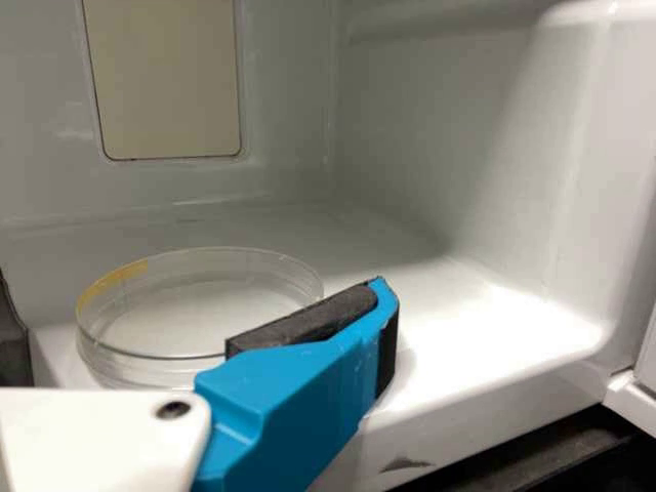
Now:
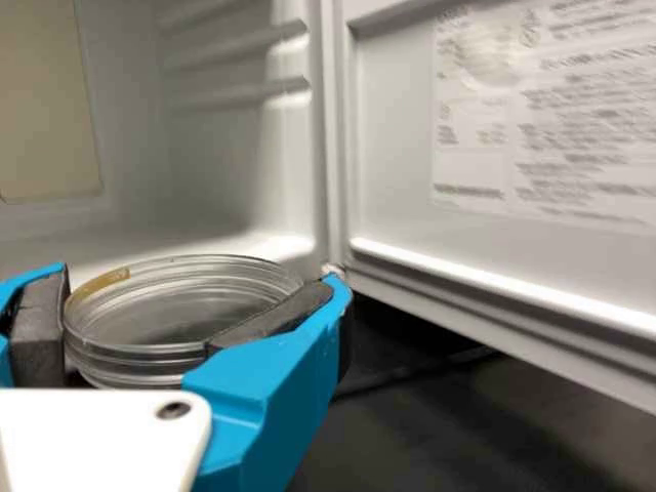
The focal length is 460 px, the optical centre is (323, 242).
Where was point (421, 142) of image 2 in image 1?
out of view
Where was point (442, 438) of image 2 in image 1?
out of view
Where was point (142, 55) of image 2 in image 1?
out of view
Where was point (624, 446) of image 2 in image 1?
out of view
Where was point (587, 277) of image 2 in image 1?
out of view
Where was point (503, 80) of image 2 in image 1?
out of view
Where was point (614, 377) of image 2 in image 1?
out of view
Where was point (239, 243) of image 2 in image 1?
[436, 291]
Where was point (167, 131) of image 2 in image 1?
[337, 71]
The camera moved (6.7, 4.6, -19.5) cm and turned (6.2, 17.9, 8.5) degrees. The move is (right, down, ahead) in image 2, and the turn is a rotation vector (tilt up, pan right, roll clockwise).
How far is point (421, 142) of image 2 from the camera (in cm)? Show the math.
In image 1: out of view, so can't triangulate
Depth: about 30.2 cm
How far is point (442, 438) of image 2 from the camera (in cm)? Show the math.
In image 1: out of view, so can't triangulate
Depth: about 27.4 cm
